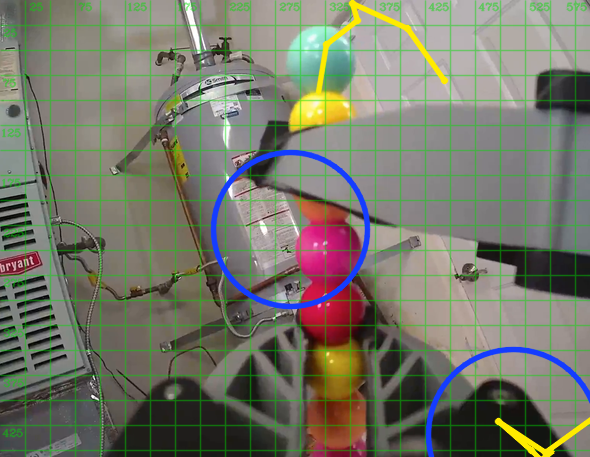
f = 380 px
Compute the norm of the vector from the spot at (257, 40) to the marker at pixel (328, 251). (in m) 2.25 m.
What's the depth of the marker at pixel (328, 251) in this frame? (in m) 0.10 m.
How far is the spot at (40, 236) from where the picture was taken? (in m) 0.94 m.
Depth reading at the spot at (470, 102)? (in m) 1.17 m.
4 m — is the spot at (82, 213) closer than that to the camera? Yes.
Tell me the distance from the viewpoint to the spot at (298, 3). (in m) 1.72 m.
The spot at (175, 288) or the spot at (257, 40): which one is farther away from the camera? The spot at (257, 40).
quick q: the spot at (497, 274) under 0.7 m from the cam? No.
